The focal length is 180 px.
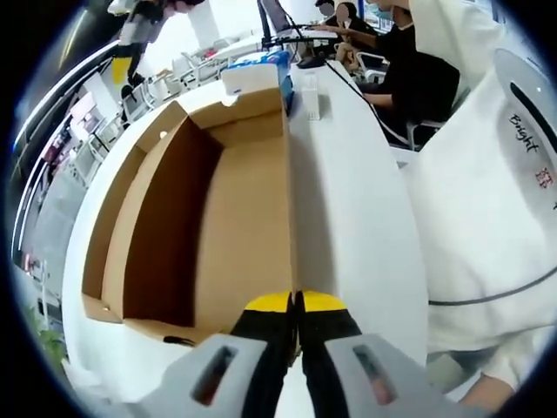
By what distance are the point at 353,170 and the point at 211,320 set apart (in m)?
0.257

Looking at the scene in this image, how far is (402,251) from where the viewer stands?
6.85 inches

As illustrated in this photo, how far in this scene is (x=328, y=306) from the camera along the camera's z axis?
84 mm

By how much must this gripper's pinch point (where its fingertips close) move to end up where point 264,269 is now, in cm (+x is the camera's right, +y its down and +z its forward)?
(-2.7, 1.0, 5.9)

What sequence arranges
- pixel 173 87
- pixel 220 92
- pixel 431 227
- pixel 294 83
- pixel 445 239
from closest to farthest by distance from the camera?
1. pixel 445 239
2. pixel 431 227
3. pixel 294 83
4. pixel 220 92
5. pixel 173 87

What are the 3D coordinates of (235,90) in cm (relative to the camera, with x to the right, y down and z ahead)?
(-9.7, -20.6, 25.2)

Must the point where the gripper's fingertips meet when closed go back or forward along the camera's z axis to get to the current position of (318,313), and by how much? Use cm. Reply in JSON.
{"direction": "back", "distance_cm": 4.5}

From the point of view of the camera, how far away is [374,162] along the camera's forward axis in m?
0.239

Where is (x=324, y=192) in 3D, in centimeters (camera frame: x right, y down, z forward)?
(4.0, -2.3, 22.5)

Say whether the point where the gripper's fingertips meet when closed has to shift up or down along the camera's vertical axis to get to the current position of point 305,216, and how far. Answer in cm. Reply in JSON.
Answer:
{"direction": "up", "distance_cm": 4.5}

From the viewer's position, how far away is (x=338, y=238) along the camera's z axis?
0.638ft

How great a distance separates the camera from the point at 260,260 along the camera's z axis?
0.619ft

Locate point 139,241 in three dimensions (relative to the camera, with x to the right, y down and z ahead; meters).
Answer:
(-0.152, 0.030, 0.133)

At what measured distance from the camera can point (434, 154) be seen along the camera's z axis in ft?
0.643

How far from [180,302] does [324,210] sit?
207mm

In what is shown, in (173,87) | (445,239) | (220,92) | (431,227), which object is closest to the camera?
(445,239)

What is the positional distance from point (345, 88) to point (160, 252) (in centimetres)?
49.2

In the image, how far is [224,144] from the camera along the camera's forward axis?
0.293 meters

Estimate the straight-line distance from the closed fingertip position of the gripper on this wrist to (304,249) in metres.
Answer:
0.072

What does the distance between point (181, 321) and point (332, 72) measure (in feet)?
2.197

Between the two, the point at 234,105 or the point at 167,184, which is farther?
the point at 234,105

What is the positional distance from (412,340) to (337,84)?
530 millimetres

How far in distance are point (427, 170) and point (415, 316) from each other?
0.187 m

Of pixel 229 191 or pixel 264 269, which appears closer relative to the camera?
pixel 264 269

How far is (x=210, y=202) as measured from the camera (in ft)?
0.796

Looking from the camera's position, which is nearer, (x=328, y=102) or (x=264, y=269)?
(x=264, y=269)

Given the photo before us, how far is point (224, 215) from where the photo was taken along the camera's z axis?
227 millimetres
